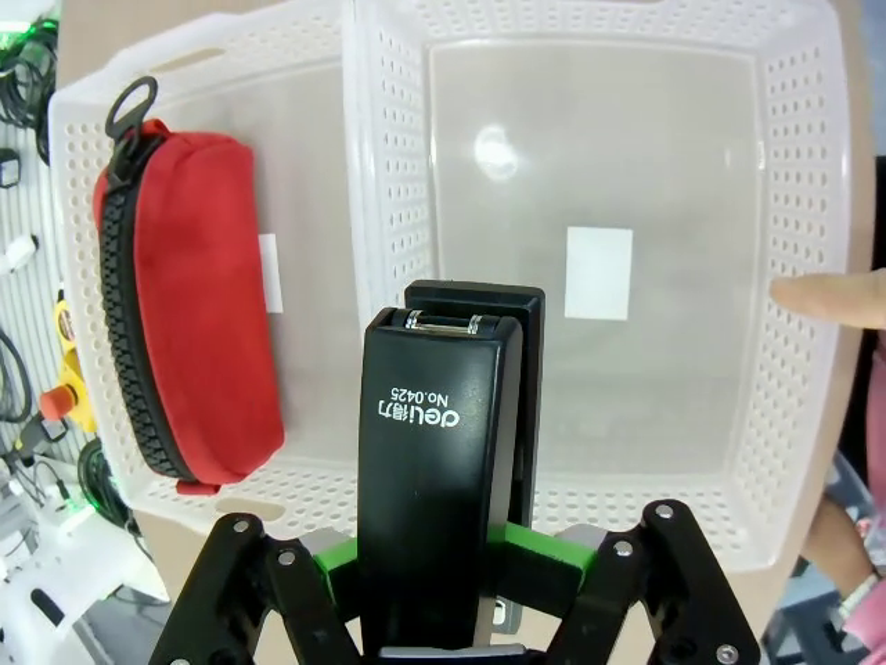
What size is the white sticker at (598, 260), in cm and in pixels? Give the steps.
Real size ≈ 5.0 cm
Endpoints: (596, 319), (600, 228)
Size in pixels = sqrt((600 - 596)^2 + (319 - 228)^2) = 91 px
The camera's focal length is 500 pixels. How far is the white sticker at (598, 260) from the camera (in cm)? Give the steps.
Distance from the camera = focal length * real size / size in pixels = 500 * 5.0 / 91 = 27.5 cm
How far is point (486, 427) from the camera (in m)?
0.09
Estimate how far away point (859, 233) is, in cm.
22.0
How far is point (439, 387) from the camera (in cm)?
8.6
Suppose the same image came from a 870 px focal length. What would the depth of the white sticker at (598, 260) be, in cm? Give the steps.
Distance from the camera = focal length * real size / size in pixels = 870 * 5.0 / 91 = 47.8 cm
